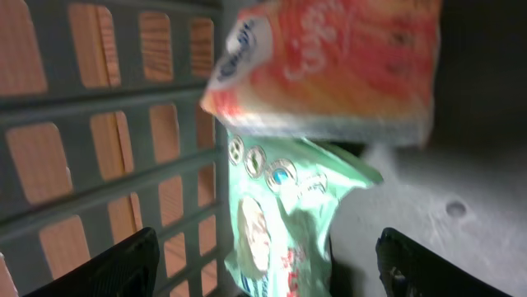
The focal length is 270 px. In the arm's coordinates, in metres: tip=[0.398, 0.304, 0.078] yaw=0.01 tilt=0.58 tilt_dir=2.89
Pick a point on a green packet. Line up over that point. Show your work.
Green packet: pixel (293, 176)
Going straight down, the gripper lands at: (290, 216)
Error right in the picture ≈ 0.000 m
Error up in the picture ≈ 0.019 m
Picture right, in the arm's axes = (cos(yaw), sin(yaw)) = (cos(0.01), sin(0.01)) = (1.000, 0.010)
Picture up, in the arm's axes = (-sin(yaw), cos(yaw)) = (-0.010, 1.000)
Move = error right * picture right + error up * picture up = 0.000 * (1.000, 0.010) + 0.019 * (-0.010, 1.000) = (0.000, 0.019) m
New position = tip + move = (0.398, 0.304) + (0.000, 0.019) = (0.398, 0.323) m
Distance to move = sqrt(0.000^2 + 0.019^2) = 0.019 m
Lined up already (within 0.02 m)? 0.019 < 0.02, so yes
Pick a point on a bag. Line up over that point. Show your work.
Bag: pixel (323, 75)
Going straight down, the gripper lands at: (290, 216)
Error right in the picture ≈ 0.016 m
Error up in the picture ≈ 0.058 m
Picture right, in the arm's axes = (cos(yaw), sin(yaw)) = (cos(0.01), sin(0.01)) = (1.000, 0.010)
Picture up, in the arm's axes = (-sin(yaw), cos(yaw)) = (-0.010, 1.000)
Move = error right * picture right + error up * picture up = 0.016 * (1.000, 0.010) + 0.058 * (-0.010, 1.000) = (0.015, 0.058) m
New position = tip + move = (0.398, 0.304) + (0.015, 0.058) = (0.413, 0.362) m
Distance to move = sqrt(0.015^2 + 0.058^2) = 0.060 m
Lined up already (within 0.02 m)? 0.060 >= 0.02, so no
